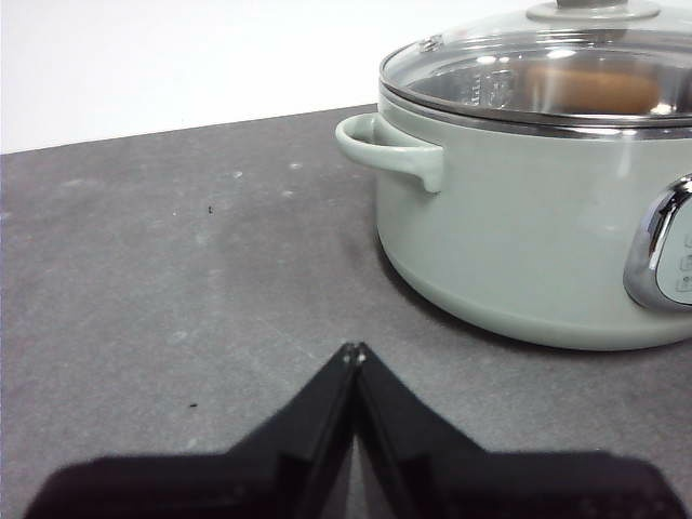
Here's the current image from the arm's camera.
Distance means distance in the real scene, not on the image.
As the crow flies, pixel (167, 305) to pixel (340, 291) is 12.4 centimetres.
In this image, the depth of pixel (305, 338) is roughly 31.4 centimetres.
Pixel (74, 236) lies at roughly 45.0 centimetres from the camera.
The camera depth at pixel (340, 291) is 35.3 centimetres.
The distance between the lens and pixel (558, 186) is 21.9 centimetres.
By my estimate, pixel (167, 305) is 35.3 centimetres from the camera.
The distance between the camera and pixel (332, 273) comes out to 37.2 centimetres.
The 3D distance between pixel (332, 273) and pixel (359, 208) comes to 10.6 centimetres.
